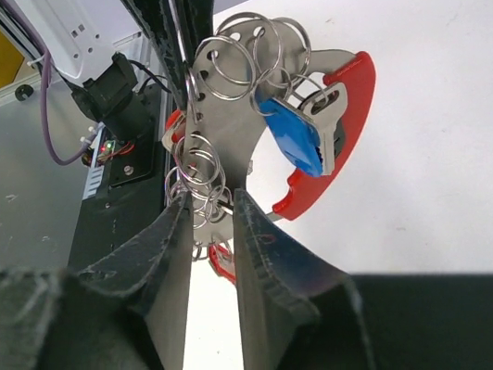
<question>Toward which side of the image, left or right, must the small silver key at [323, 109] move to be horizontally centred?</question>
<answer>left</answer>
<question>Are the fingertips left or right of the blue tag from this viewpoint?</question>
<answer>left</answer>
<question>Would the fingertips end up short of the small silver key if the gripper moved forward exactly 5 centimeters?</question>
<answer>no</answer>
